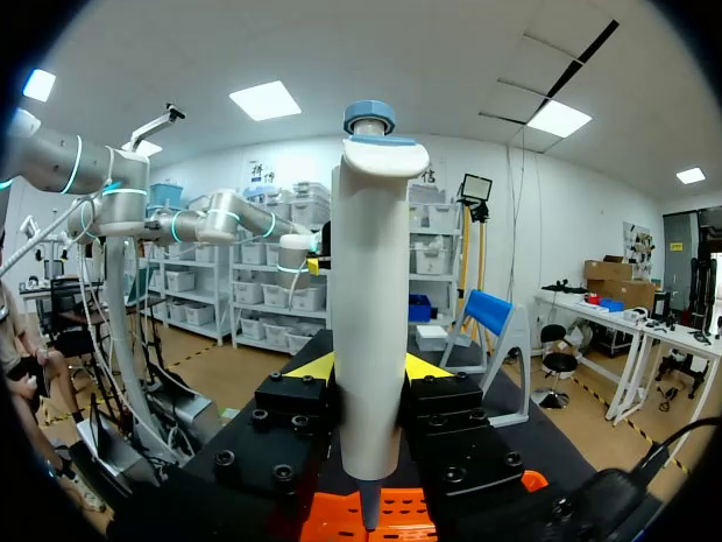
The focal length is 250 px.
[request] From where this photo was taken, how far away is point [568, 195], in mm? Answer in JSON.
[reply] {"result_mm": 2360}
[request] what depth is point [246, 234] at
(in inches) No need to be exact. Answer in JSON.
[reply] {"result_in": 109}
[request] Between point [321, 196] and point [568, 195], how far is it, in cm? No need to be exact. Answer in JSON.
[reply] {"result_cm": 326}
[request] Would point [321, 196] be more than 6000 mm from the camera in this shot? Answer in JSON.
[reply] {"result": false}
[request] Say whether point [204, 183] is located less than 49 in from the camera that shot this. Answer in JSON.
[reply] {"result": false}
